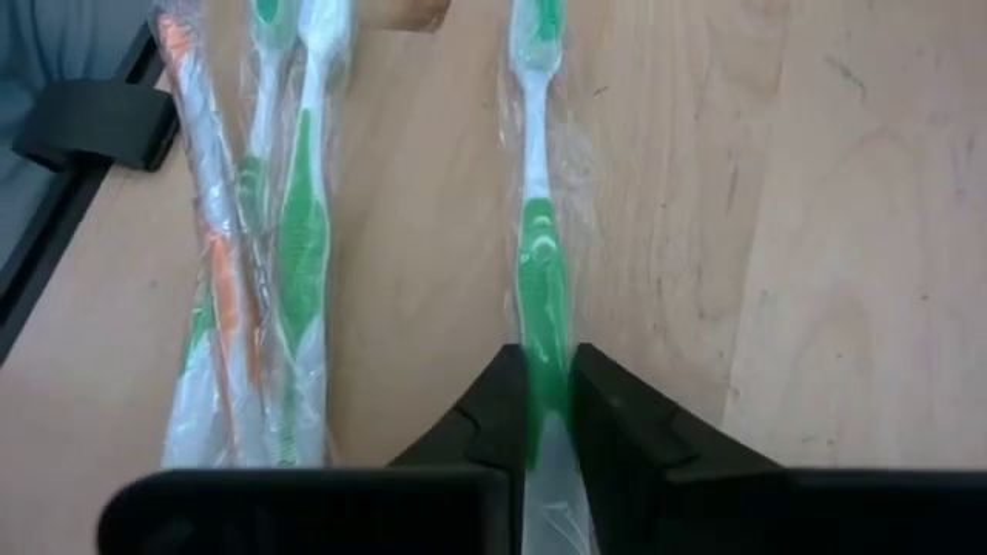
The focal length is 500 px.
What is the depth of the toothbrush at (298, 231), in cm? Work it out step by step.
True size ≈ 1.1 cm
Endpoints: (277, 230), (329, 233)
Size in the image = √((329 − 277)² + (233 − 230)²) = 52 px
Distance from the camera = focal length × true size / size in the image = 500 × 1.1 / 52 = 10.6 cm
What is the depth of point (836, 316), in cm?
8.8
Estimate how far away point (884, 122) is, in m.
0.10
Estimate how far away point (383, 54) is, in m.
0.12
